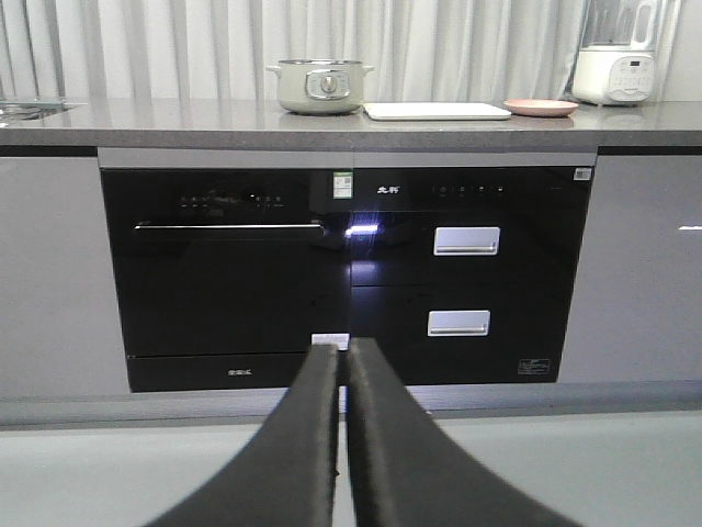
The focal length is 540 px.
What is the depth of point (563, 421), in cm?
154.5
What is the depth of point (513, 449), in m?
1.463
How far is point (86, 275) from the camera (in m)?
1.325
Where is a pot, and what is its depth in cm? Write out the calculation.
Location: (313, 87)
Endpoints: (278, 86), (362, 86)
Apparent size = 362 − 278 = 84 px
Actual size ≈ 22.9 cm
Distance = focal length × actual size ÷ apparent size = 540 × 22.9 ÷ 84 = 147.2 cm
